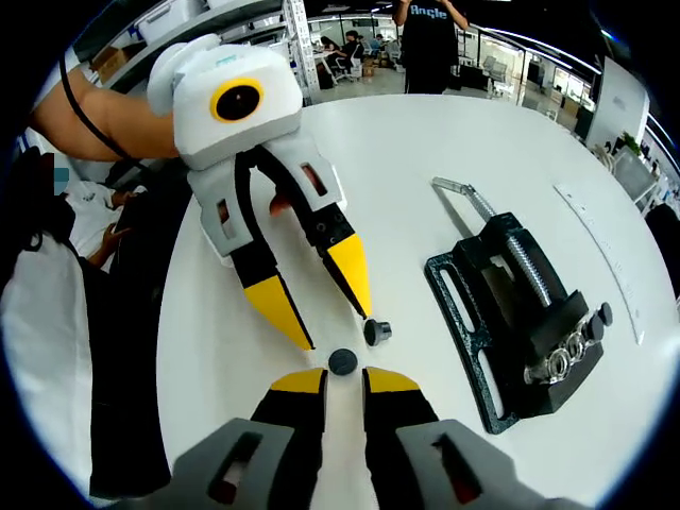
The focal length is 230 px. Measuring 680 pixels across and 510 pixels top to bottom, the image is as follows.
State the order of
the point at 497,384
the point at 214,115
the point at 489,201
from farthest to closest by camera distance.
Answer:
the point at 489,201 > the point at 497,384 > the point at 214,115

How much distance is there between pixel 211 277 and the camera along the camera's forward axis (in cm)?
19.8

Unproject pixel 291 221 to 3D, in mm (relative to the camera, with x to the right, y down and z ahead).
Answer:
(-53, -42, 225)

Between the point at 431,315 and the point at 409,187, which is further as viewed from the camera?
the point at 409,187

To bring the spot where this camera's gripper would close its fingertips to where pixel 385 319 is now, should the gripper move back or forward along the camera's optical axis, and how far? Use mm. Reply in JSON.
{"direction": "forward", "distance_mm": 34}

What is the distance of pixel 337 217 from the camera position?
0.132m

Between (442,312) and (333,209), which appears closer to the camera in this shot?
(333,209)

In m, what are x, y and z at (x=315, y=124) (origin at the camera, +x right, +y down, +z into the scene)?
(-0.054, -0.263, 0.369)

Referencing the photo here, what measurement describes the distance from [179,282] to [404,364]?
0.237 m

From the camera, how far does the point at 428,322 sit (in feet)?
0.504

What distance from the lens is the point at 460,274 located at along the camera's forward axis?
6.46 inches

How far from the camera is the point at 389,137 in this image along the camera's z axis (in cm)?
30.9

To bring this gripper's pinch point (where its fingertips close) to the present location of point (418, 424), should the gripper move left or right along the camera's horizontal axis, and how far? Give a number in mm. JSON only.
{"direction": "right", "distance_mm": 20}

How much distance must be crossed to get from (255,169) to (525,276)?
0.352 meters

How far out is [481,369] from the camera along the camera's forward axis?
0.123m

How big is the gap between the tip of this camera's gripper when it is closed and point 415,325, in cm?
5.9

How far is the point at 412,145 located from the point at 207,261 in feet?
1.032

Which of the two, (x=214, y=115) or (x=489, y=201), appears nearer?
(x=214, y=115)

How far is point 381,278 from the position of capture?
178mm

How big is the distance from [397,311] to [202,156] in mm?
167

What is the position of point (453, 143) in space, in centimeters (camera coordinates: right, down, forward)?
(17.4, -18.9, 29.0)

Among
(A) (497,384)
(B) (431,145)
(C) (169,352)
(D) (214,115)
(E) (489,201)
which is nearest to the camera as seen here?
(D) (214,115)

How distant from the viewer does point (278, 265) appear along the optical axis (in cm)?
19.6

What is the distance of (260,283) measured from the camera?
0.382ft

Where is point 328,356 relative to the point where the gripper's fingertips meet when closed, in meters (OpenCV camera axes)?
(-0.014, 0.004, 0.023)

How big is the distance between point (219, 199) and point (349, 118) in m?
0.360

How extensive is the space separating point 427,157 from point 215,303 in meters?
0.308
